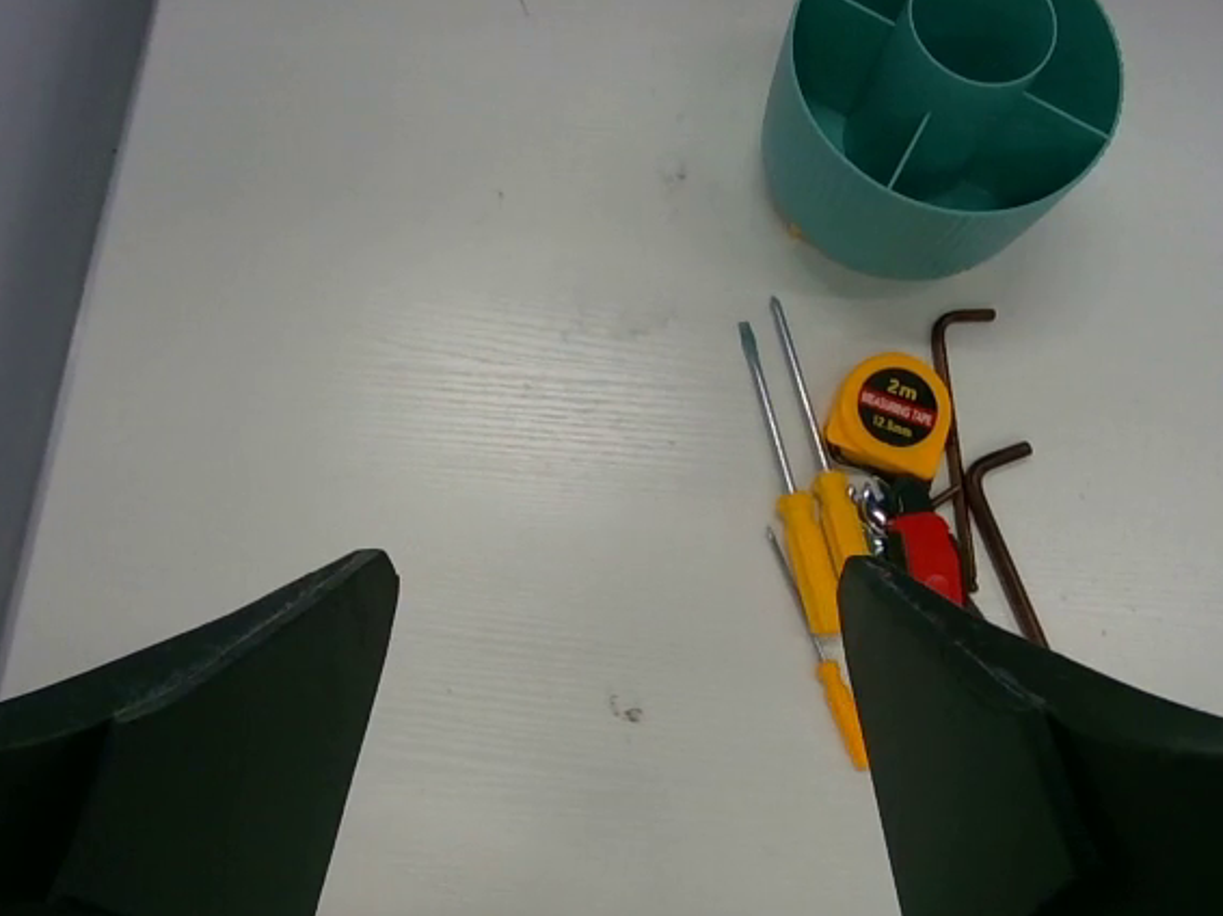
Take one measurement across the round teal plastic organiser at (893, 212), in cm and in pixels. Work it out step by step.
Physical span ≈ 15.1 cm
Opposite edges: (765, 111), (1120, 111)
Apparent span = 1120 - 765 = 355 px
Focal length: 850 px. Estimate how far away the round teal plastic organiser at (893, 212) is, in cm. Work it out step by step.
Distance = focal length * physical span / apparent span = 850 * 15.1 / 355 = 36.2 cm
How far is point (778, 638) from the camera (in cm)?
39.9
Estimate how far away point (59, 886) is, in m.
0.066
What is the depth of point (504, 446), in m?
0.410
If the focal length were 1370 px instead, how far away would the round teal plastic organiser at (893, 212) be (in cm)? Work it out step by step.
Distance = focal length * physical span / apparent span = 1370 * 15.1 / 355 = 58.3 cm
